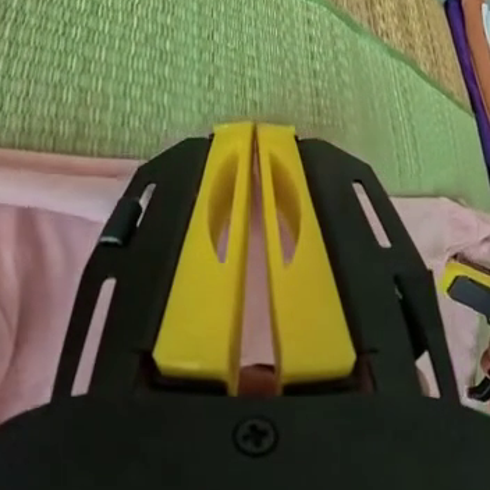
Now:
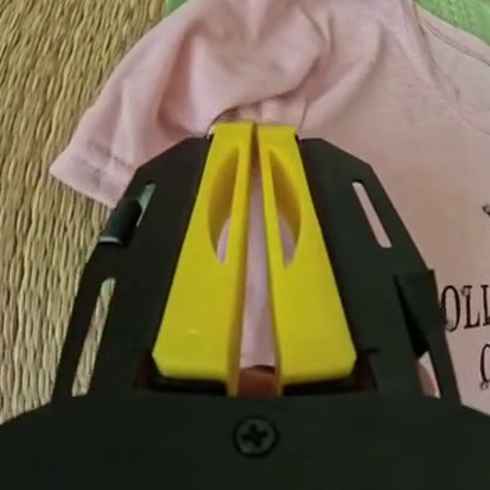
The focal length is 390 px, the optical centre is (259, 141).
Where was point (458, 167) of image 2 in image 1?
hidden
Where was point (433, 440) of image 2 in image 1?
on the gripper
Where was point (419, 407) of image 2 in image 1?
on the gripper
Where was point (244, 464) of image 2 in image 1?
on the gripper
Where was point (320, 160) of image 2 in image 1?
on the gripper
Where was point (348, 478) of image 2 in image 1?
on the gripper
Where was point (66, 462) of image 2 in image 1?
on the gripper
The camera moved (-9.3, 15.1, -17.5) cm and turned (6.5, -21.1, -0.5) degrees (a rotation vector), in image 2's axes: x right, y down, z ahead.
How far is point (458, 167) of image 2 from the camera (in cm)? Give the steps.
Same point in image 1: hidden, so can't triangulate
Depth ≈ 36.3 cm
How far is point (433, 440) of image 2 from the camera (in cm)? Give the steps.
Same point in image 1: it moves with the camera, so can't triangulate
Depth ≈ 4.5 cm
